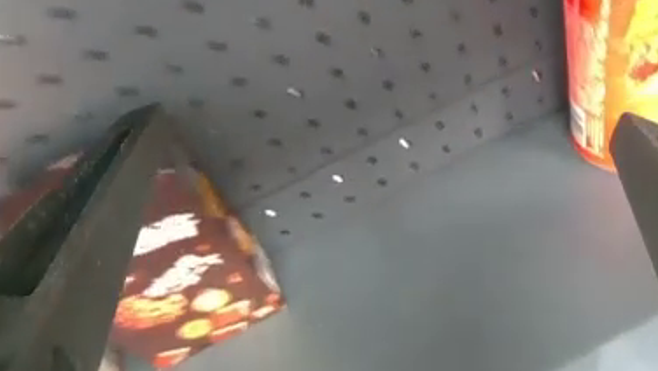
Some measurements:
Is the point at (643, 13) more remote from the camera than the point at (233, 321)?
No.
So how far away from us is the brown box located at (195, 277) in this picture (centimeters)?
30.8
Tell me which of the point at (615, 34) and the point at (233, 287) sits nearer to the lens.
point at (615, 34)
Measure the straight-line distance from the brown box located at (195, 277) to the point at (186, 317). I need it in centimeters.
3.4
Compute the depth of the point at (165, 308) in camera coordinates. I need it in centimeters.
31.5
